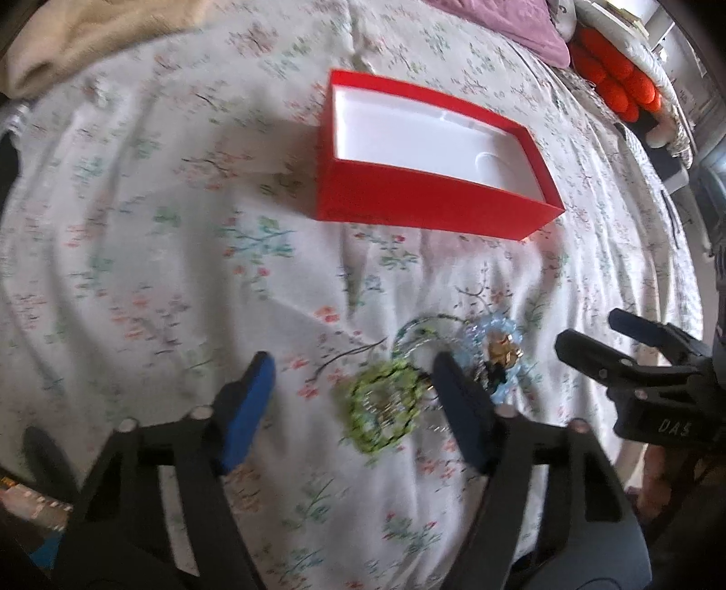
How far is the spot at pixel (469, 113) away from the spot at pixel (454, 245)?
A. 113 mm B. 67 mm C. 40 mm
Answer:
A. 113 mm
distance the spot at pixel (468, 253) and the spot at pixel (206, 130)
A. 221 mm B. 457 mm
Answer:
A. 221 mm
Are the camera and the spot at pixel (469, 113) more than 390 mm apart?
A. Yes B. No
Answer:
B. No
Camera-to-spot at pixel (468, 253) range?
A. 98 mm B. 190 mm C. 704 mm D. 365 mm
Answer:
B. 190 mm
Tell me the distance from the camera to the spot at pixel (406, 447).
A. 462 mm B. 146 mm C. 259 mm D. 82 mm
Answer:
B. 146 mm
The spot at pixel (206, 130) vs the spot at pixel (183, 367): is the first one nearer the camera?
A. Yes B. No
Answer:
B. No
